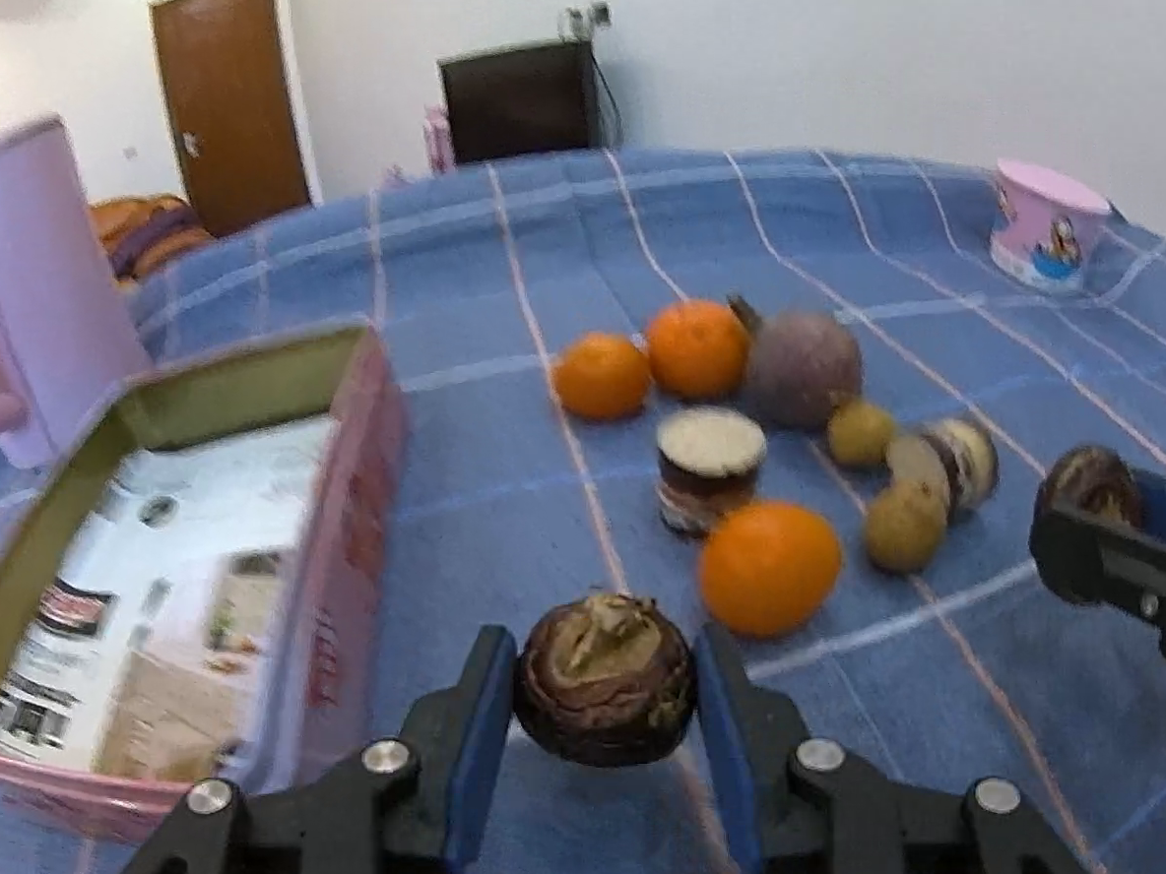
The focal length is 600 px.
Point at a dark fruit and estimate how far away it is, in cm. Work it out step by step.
Pixel: (606, 676)
Opposite edges: (605, 593), (605, 766)
Span in pixels = 766 - 593 = 173 px
Physical span: about 3.4 cm
Distance from the camera = focal length * physical span / span in pixels = 600 * 3.4 / 173 = 11.8 cm
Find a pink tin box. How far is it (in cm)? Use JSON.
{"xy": [304, 708], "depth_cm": 11.4}
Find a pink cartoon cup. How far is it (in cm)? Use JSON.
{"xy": [1049, 232], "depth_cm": 32.9}
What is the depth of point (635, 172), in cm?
39.3
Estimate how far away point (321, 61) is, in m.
2.700
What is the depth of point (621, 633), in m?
0.113
